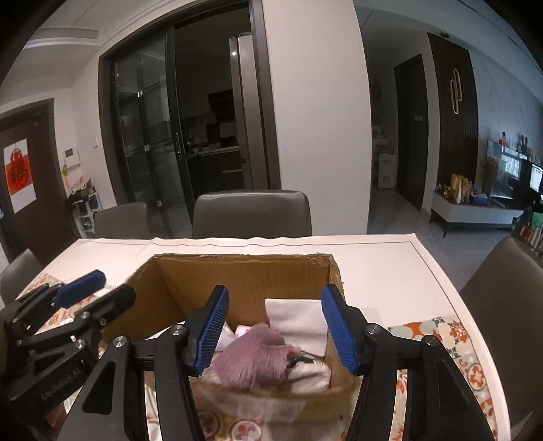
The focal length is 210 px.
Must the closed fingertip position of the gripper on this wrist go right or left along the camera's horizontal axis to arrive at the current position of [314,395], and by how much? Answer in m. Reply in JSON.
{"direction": "right", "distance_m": 0.022}

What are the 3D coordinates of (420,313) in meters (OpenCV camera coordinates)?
(0.252, 0.137, 0.276)

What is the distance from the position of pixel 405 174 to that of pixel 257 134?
2455mm

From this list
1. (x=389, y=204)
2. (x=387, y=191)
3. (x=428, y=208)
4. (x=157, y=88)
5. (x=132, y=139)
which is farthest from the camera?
(x=387, y=191)

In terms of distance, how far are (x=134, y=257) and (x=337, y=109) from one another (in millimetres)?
1228

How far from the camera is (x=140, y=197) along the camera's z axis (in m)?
1.637

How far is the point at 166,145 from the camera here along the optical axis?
1.370 metres

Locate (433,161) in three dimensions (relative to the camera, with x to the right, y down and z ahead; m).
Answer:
(1.794, -0.822, 1.761)

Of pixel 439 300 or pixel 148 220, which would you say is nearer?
pixel 439 300

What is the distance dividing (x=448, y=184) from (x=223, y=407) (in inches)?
103.36

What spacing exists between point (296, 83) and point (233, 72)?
0.560m

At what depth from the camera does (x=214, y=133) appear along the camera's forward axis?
10.682 feet

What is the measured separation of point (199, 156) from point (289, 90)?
2583 mm

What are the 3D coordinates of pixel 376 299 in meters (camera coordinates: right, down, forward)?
(0.181, 0.117, 0.328)

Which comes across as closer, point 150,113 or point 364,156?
point 364,156

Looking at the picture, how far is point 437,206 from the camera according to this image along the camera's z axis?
173.3 cm

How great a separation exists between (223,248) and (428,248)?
1.866 metres

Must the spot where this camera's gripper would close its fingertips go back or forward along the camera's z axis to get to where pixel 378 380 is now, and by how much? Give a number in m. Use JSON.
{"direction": "back", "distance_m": 0.081}

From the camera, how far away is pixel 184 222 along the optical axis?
170.9 cm

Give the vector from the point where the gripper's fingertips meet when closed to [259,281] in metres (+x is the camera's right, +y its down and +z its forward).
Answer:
(-0.019, 0.018, 0.107)

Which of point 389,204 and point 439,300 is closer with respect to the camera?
point 439,300

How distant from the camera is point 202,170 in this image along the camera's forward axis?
328.1cm

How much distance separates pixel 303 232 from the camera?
557 mm

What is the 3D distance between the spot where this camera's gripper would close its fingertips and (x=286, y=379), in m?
0.100

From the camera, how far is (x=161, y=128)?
130.3 cm

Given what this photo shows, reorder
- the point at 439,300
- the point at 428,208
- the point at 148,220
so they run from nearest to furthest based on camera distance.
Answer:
1. the point at 439,300
2. the point at 148,220
3. the point at 428,208

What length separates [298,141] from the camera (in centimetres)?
115.6
